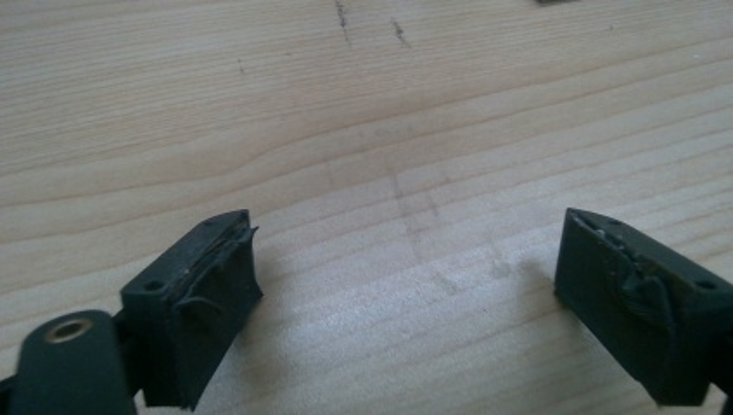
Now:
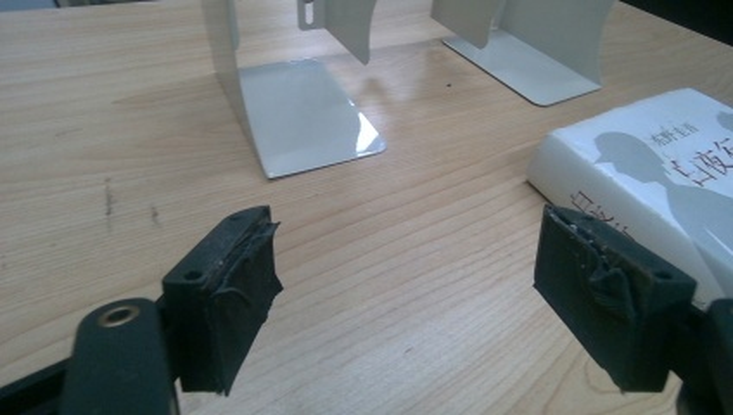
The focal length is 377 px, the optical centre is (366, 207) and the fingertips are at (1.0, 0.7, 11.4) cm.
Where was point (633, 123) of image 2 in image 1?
out of view
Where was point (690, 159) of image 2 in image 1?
out of view
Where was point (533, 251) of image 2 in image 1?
out of view
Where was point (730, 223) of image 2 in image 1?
out of view
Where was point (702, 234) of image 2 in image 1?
out of view
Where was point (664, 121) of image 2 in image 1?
out of view
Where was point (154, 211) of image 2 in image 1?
[397, 28]
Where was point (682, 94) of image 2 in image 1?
out of view
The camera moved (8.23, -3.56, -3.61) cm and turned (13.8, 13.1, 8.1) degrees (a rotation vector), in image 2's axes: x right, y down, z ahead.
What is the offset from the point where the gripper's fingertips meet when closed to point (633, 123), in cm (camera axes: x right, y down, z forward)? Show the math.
Same point in image 1: out of view, so can't triangulate
Estimated depth: about 22.5 cm
Right of the camera: about 16.1 cm
Down from the camera: about -5.1 cm
From the fingertips = (right, down, depth) - fingertips = (16.1, -5.1, 22.5) - (1.0, 0.7, 11.4) = (15.1, -5.8, 11.1) cm
Between the fingers? no
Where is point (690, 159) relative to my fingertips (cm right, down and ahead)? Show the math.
Same point in image 1: out of view, so can't triangulate
Estimated depth: about 20.7 cm
Right of the camera: about 18.0 cm
Down from the camera: about -2.7 cm
From the fingertips = (right, down, depth) - fingertips = (18.0, -2.7, 20.7) - (1.0, 0.7, 11.4) = (17.0, -3.4, 9.3) cm
Between the fingers? no
